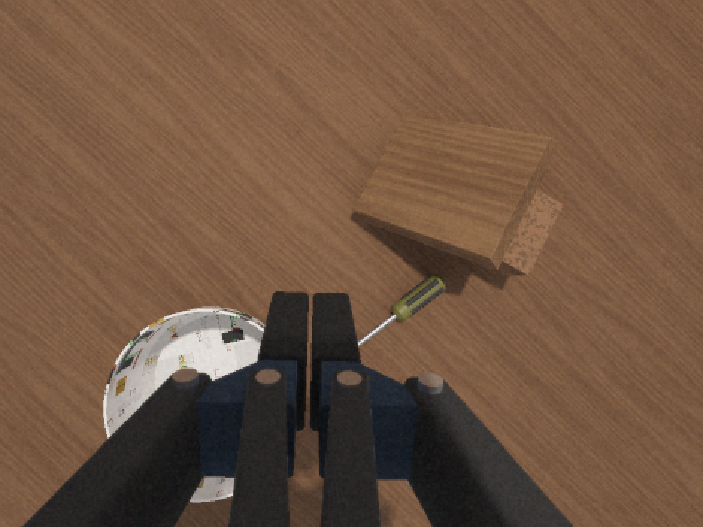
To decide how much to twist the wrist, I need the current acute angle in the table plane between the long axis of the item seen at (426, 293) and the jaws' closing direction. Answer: ~38°.
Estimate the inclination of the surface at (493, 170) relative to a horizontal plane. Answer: ~41°.
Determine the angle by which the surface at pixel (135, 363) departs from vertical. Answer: ~6°.
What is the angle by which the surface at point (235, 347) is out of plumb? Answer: ~90°.
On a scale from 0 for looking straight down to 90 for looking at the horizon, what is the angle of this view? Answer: ~9°.
